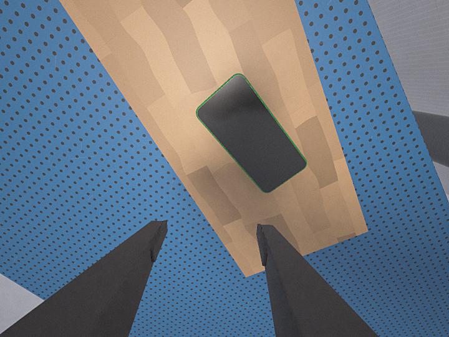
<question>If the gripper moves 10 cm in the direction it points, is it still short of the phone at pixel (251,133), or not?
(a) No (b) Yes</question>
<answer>b</answer>
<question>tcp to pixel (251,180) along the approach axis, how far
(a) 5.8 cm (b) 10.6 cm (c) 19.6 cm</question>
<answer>c</answer>
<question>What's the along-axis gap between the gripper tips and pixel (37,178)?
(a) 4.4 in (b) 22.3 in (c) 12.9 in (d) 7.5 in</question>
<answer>d</answer>
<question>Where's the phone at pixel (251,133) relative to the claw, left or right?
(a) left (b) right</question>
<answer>b</answer>
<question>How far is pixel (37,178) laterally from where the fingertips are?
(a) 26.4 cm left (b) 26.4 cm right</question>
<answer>a</answer>
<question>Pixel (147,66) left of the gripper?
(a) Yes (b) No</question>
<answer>a</answer>
